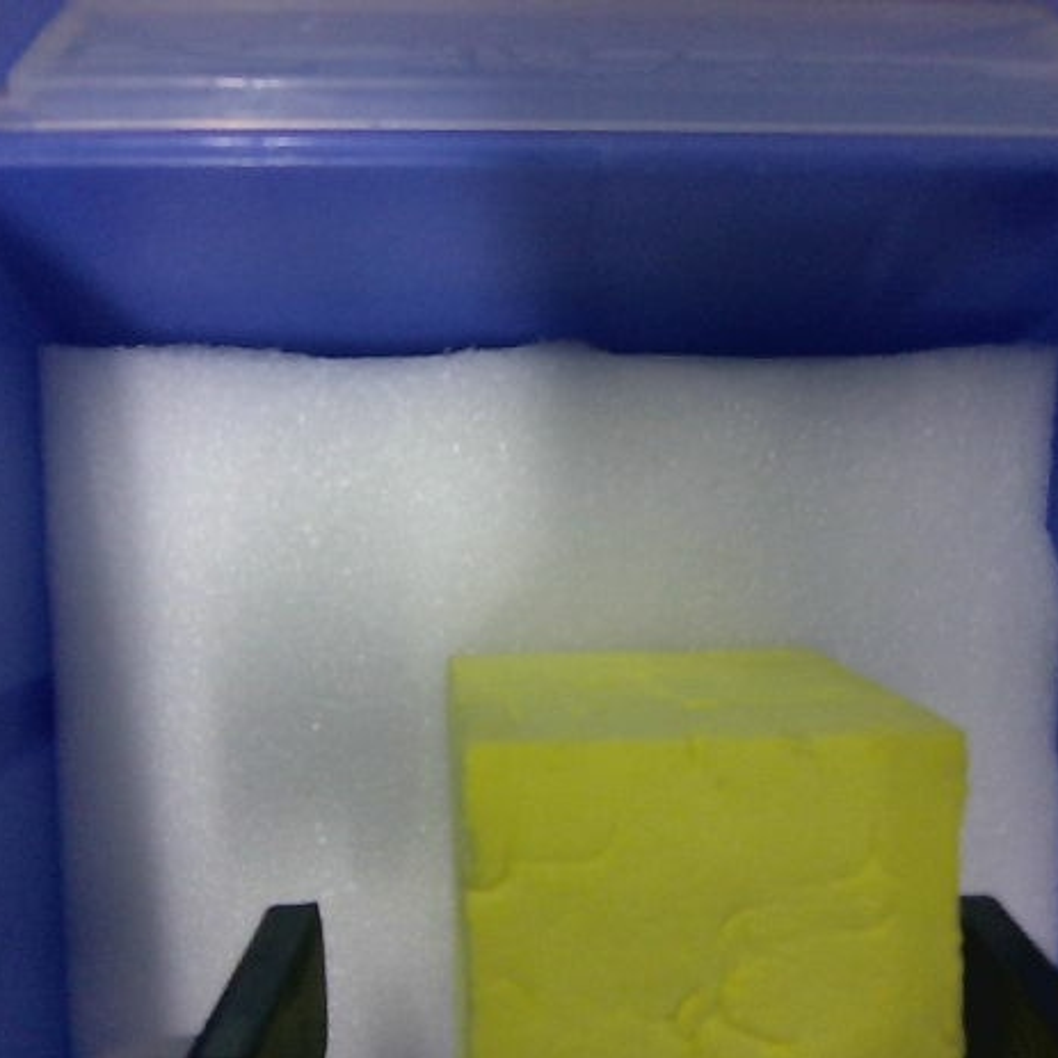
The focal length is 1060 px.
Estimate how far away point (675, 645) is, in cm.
18.1
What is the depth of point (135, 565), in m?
0.172
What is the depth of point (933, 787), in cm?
12.4
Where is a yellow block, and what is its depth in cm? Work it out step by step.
Pixel: (709, 844)
Opposite edges: (462, 874), (956, 874)
Span in the image = 956 - 462 = 494 px
Actual span ≈ 5.8 cm
Depth = focal length × actual span / span in the image = 1060 × 5.8 / 494 = 12.4 cm
